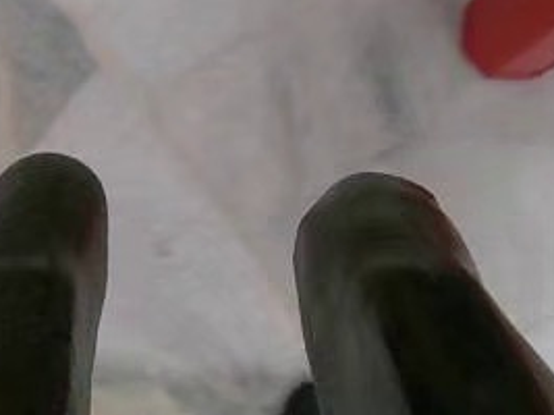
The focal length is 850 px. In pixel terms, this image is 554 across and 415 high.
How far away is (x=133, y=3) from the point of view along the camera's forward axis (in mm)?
682

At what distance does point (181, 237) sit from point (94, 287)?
57.7cm

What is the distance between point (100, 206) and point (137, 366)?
0.570 meters

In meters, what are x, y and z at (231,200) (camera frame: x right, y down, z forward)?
(-0.038, -0.006, 0.672)

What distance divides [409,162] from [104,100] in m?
0.247

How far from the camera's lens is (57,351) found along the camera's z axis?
0.065 meters

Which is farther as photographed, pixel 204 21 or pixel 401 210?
pixel 204 21

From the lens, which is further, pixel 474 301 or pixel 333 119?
pixel 333 119

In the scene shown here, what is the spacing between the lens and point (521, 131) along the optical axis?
27.76 inches

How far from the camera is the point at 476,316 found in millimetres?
73

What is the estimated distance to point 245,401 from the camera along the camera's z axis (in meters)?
0.655

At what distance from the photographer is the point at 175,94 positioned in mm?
677

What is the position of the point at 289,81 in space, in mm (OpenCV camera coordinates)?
(8, -101, 688)

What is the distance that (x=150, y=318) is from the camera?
0.654m

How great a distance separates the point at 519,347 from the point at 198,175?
60.4 centimetres

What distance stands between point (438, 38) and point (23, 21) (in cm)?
33.8

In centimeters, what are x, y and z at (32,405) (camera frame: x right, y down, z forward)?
(-1.8, 1.4, 5.9)

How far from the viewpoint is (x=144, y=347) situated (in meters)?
0.650

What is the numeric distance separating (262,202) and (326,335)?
0.579 meters

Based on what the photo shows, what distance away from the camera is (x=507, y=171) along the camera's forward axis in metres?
0.700
